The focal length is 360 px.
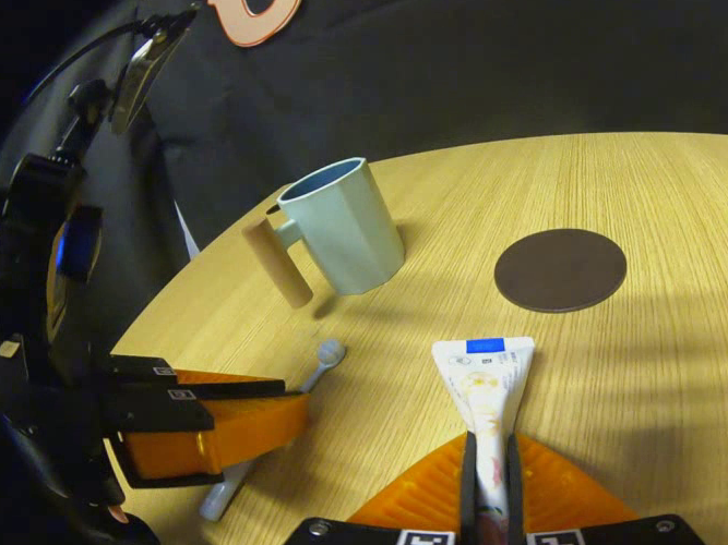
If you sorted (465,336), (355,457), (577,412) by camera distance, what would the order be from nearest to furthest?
(577,412)
(355,457)
(465,336)

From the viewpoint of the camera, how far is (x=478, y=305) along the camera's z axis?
0.206m

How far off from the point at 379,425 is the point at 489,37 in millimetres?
490

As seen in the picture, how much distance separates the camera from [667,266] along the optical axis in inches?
6.05

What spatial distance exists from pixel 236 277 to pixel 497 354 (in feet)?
1.224

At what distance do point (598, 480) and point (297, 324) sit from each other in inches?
9.54

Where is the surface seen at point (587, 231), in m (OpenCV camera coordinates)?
(0.158, -0.036, 0.213)

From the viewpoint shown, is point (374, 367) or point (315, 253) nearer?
point (374, 367)

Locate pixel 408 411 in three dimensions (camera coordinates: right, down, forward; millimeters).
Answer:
(19, 81, 168)

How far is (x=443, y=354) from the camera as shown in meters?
0.160

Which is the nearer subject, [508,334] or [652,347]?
[652,347]

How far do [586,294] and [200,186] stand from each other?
84.7 cm

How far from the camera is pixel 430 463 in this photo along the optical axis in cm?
11.0

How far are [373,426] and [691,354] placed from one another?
17.0 cm

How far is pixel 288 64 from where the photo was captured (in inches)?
20.87

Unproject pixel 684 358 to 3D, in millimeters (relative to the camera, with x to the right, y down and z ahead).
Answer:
(146, 47, 107)

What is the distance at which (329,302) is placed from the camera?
286 mm

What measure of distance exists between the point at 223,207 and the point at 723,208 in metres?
0.905

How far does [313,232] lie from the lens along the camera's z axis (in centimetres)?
24.6

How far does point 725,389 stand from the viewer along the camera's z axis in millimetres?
82

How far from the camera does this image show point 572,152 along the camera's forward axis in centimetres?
33.6

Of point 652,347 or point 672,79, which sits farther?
point 672,79

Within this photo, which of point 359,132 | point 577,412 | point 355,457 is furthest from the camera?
point 359,132
